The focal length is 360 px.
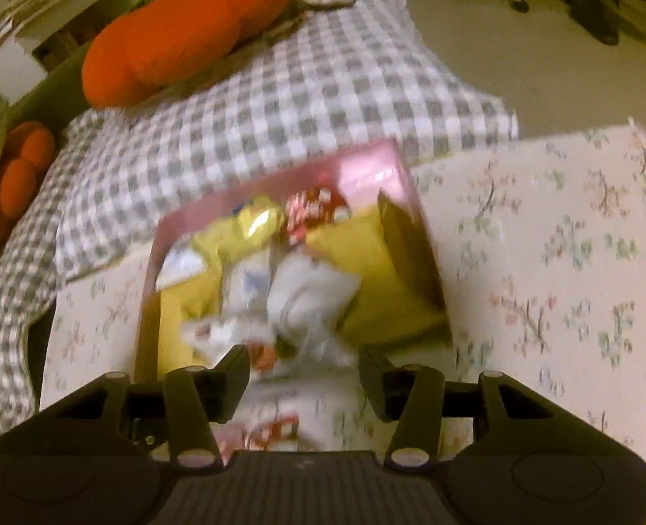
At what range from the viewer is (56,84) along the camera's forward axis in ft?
1.786

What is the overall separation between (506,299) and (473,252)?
0.048 metres

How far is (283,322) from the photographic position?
0.231 metres

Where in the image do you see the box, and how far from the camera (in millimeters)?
(373, 171), 332 millimeters

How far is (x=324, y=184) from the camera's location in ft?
1.082

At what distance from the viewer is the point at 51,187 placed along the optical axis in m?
0.496

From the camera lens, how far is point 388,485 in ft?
0.160

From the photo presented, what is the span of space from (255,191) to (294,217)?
0.061 m

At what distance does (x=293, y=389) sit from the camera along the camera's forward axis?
239 millimetres

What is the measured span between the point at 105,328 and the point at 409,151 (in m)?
0.382

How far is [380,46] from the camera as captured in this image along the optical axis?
0.348 metres

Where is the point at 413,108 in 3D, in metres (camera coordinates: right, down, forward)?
(0.087, -0.145, 0.314)

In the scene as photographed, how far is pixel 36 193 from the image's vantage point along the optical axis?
0.513m

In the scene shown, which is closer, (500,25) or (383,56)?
(383,56)

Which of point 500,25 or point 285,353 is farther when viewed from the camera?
point 500,25

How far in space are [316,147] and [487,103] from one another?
182 millimetres

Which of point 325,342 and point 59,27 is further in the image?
point 59,27

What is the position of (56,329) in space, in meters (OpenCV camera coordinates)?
(-0.358, 0.089, 0.385)
